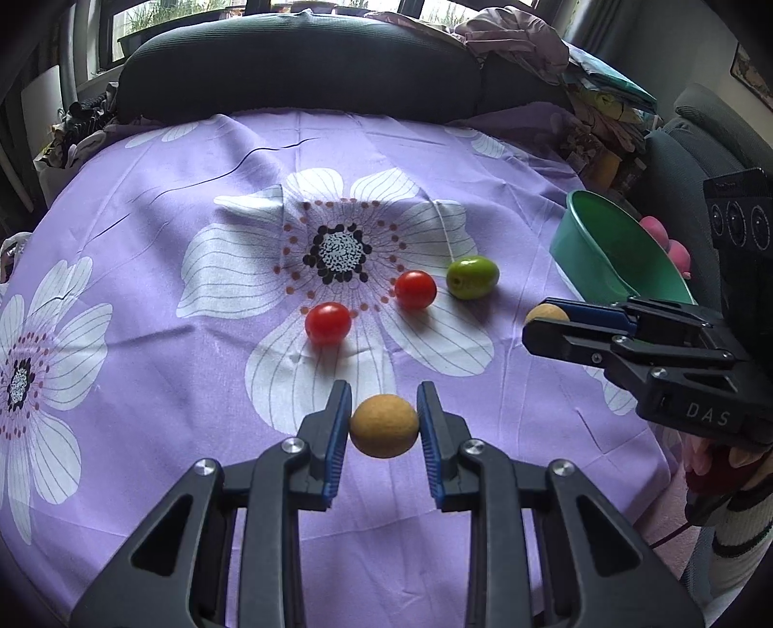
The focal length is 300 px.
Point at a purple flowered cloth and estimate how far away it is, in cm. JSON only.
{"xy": [157, 302], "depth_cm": 14.7}
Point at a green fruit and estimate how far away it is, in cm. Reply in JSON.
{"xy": [471, 278], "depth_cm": 20.6}
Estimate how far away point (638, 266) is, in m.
0.279
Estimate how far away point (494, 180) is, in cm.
34.0
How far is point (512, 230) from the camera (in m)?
0.251
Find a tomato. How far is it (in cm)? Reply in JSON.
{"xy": [414, 286], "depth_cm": 19.5}
